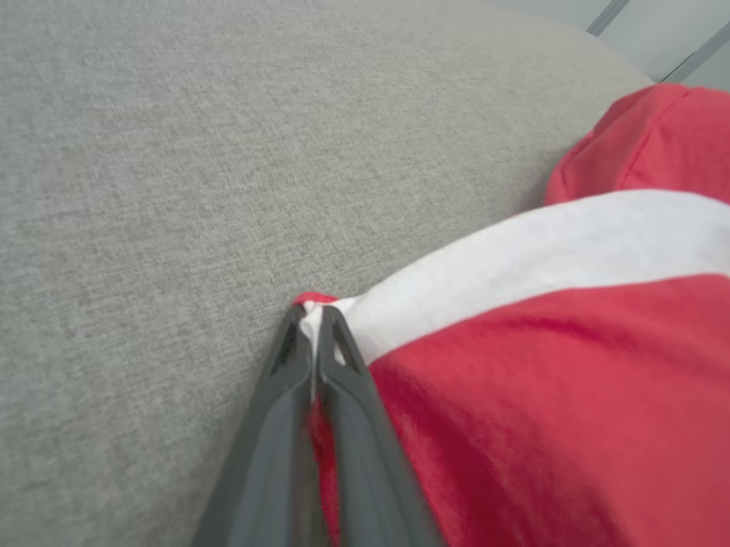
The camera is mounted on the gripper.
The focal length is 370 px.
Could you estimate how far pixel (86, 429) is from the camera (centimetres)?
About 7 centimetres

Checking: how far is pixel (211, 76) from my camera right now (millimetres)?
About 141 millimetres

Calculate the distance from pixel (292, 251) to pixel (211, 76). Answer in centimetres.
About 9 centimetres

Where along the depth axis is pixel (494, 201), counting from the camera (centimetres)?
About 17 centimetres

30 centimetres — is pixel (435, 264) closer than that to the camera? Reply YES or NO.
YES

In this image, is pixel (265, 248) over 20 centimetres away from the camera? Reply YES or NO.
NO

